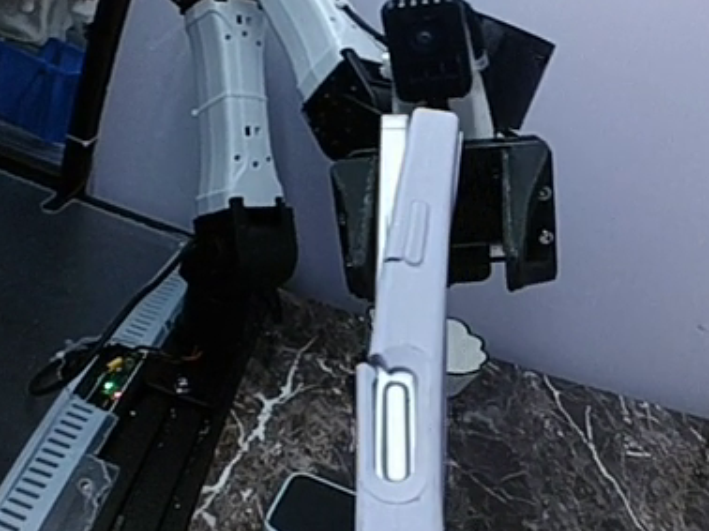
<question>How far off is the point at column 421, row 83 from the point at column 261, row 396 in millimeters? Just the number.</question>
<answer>359</answer>
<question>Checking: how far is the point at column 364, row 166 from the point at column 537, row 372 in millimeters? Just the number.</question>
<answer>563</answer>
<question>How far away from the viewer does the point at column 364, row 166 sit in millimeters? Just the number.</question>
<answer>296</answer>
